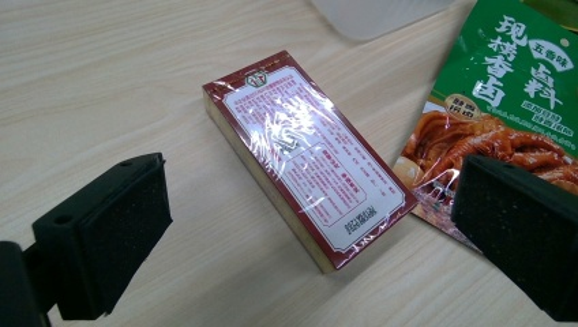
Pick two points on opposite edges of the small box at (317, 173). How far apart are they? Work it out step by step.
Real span ≈ 11.8 cm
Opposite edges: (234, 72), (373, 240)
Span in pixels = sqrt((373 - 234)^2 + (240 - 72)^2) = 218 px
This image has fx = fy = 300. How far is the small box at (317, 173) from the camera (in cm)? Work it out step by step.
Depth = focal length * real span / span in pixels = 300 * 11.8 / 218 = 16.2 cm
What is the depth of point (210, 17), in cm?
21.9
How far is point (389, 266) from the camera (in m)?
0.16
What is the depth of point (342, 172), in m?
0.15
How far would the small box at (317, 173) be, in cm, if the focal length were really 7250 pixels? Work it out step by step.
Depth = focal length * real span / span in pixels = 7250 * 11.8 / 218 = 392.4 cm
